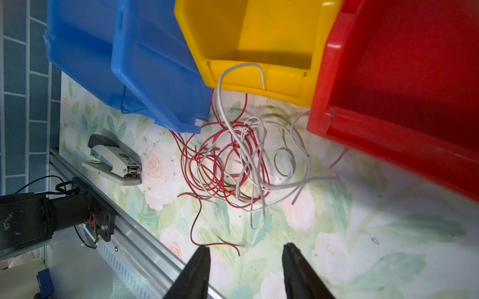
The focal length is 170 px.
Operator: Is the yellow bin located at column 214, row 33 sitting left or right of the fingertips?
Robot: left
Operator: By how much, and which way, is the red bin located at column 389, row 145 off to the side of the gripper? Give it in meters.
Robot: 0.092 m right
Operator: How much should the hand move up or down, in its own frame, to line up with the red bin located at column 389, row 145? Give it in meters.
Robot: 0.046 m up
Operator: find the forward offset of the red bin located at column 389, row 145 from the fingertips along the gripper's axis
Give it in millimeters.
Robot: 36 mm
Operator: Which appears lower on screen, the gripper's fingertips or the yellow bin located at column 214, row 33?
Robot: the gripper's fingertips
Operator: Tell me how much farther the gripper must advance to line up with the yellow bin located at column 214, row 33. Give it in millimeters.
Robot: 129 mm
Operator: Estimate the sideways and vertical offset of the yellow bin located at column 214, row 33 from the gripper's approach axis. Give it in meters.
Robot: 0.027 m left / 0.113 m up
